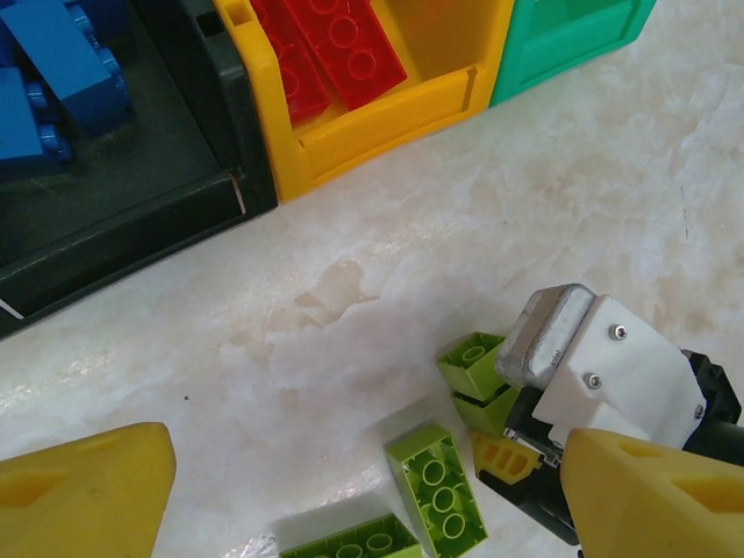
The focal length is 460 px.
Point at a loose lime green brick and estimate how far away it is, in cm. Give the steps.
Location: (440, 483)
Opposite edges: (405, 504), (466, 480)
Apparent span = √((466 - 405)² + (504 - 480)²) = 66 px
True span ≈ 3.5 cm
Depth = focal length × true span / apparent span = 460 × 3.5 / 66 = 24.4 cm
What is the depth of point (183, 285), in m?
0.21
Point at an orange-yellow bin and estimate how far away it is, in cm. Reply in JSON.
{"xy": [349, 140], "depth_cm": 19.6}
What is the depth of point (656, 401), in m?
0.16
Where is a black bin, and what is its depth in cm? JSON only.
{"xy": [140, 221], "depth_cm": 16.7}
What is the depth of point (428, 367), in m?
0.26
